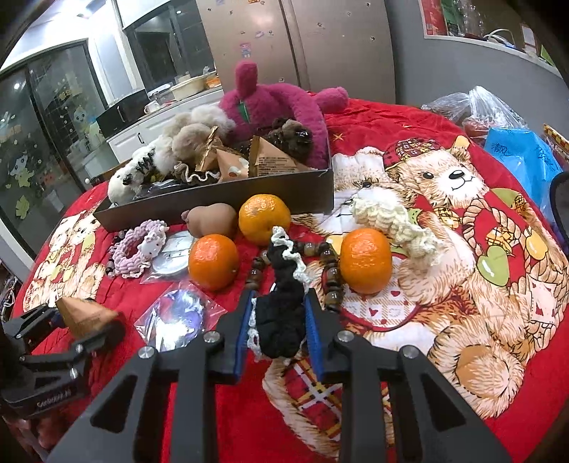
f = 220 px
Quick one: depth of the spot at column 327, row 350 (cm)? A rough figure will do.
Approximately 7 centimeters.
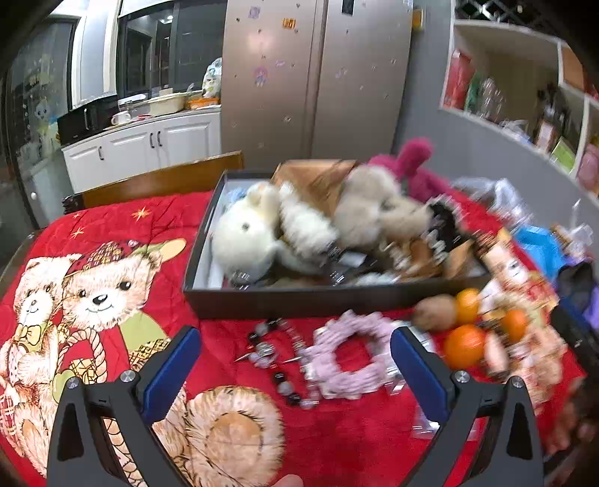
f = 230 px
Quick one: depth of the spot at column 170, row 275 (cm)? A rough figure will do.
Approximately 21 centimeters.
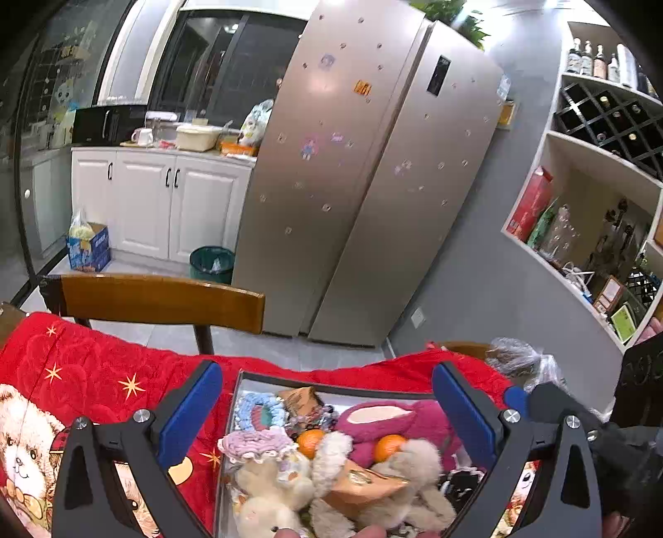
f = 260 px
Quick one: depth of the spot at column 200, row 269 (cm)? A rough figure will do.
Approximately 117 centimeters.
